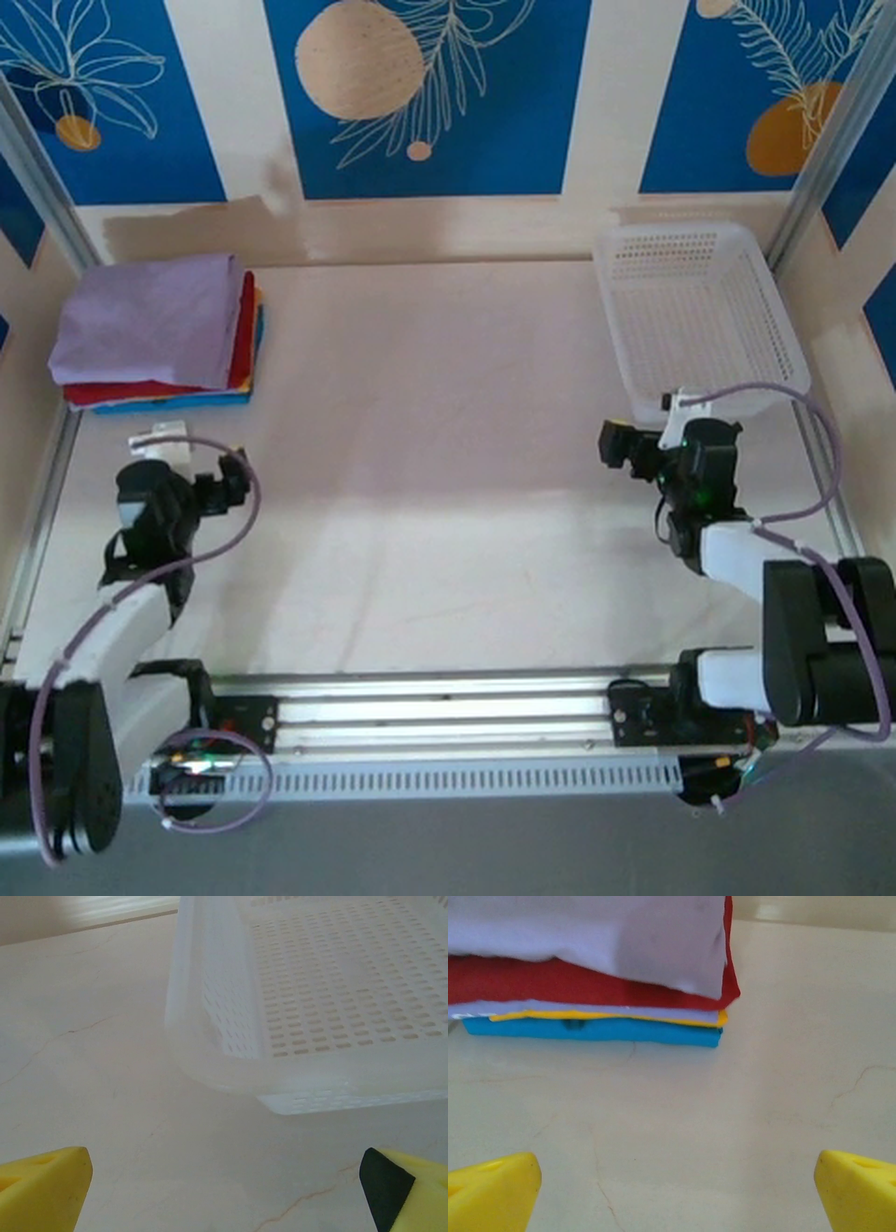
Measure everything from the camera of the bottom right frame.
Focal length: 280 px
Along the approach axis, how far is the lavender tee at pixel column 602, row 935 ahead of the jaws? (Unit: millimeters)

123 millimeters

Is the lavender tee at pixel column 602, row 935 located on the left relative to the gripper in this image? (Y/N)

Y

